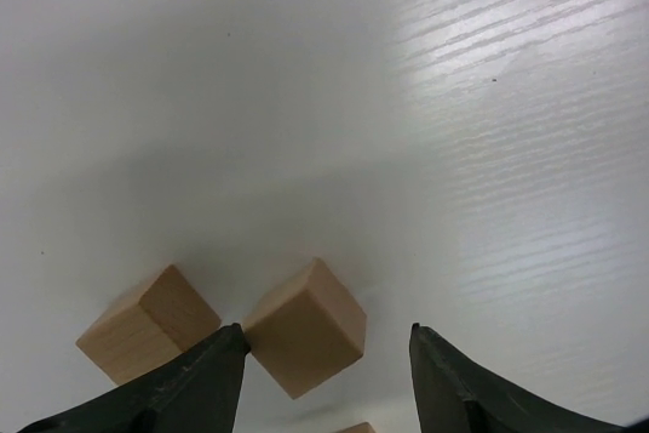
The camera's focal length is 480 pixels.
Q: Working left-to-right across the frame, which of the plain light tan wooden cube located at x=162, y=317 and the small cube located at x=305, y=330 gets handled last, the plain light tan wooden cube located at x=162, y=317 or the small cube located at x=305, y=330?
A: the small cube
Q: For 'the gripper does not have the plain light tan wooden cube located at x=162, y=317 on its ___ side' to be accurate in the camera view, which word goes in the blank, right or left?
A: right
